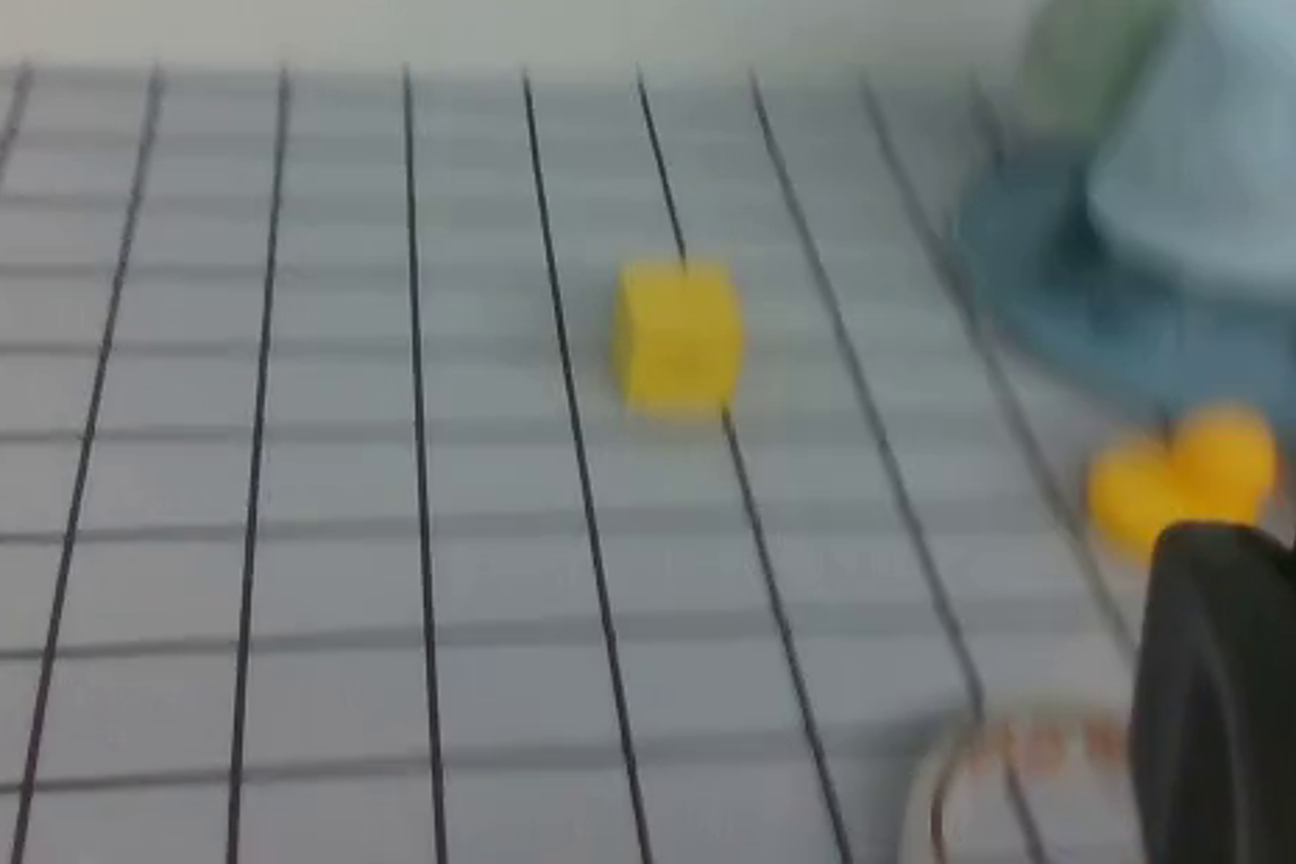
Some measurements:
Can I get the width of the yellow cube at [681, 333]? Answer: My estimate is 4.1 cm.
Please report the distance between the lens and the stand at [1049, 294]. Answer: Looks like 63.3 cm.
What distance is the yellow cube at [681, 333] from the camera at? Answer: It's 52.7 cm away.
